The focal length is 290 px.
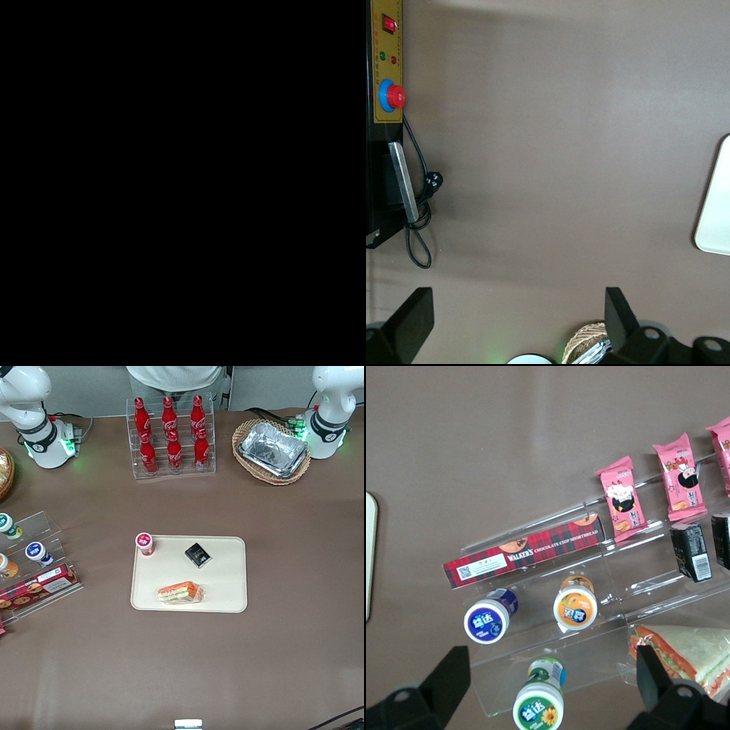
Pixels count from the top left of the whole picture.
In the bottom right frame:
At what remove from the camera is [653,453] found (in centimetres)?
48.7

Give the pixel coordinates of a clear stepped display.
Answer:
[646,593]

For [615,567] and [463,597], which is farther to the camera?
[463,597]

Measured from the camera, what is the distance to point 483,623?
37.5 cm

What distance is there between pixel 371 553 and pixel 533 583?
308mm

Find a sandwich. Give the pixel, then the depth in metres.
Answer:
[695, 659], 0.284 metres

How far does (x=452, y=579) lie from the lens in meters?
0.44

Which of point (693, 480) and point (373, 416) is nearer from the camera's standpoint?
point (693, 480)

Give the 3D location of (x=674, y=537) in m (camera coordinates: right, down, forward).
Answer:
(0.176, -0.014, 0.393)

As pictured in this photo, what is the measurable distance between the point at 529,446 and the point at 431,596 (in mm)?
332

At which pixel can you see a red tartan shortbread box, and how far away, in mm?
(523, 554), 419 mm

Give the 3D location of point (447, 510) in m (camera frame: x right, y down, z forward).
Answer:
(-0.180, -0.068, 0.545)

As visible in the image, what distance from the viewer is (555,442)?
50.7 centimetres

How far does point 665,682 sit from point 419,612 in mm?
556

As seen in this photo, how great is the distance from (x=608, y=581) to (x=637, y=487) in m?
0.17

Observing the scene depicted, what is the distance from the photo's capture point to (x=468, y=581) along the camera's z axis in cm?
43.6

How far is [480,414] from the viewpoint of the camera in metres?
0.52

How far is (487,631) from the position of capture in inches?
14.80

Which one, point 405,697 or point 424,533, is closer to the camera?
point 405,697

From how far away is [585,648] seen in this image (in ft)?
1.77
